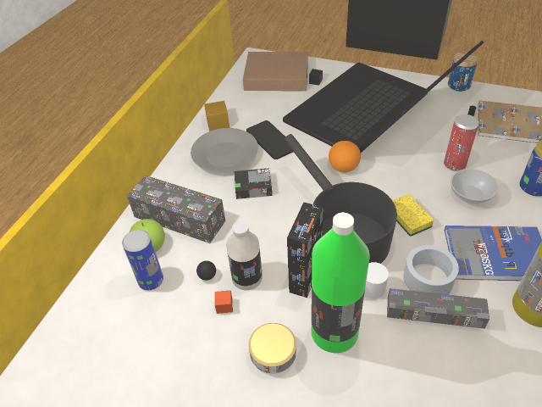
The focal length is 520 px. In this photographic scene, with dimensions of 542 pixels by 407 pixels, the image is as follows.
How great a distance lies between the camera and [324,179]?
3.639 ft

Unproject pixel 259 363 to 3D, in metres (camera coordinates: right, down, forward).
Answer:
(-0.020, 0.276, 0.900)

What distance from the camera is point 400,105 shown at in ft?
4.653

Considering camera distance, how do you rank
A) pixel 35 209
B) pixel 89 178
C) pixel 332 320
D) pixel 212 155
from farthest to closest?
pixel 212 155, pixel 89 178, pixel 35 209, pixel 332 320

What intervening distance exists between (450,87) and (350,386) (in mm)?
941

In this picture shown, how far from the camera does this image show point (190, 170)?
129.7 centimetres

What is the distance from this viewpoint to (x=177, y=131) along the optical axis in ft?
4.895

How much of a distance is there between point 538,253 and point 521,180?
35.9 cm

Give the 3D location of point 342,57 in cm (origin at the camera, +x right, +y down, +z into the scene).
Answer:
(38.6, -78.9, 280.7)

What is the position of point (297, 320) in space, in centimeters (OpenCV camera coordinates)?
(5.1, 22.3, 98.8)

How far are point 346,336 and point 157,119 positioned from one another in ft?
2.562

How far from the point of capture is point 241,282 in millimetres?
1024

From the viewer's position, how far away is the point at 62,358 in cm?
95.8

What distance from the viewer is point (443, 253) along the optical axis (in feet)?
3.355

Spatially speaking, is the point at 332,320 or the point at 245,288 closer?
the point at 332,320

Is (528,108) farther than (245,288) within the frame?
Yes

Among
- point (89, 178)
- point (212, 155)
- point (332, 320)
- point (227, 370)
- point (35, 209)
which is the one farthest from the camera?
point (212, 155)

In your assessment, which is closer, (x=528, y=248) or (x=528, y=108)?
(x=528, y=248)

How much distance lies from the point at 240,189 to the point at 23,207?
1329 mm

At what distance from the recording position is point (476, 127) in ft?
3.788

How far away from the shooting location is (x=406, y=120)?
139.1cm

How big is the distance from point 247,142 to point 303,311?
514mm

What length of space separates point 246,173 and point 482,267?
0.558 metres
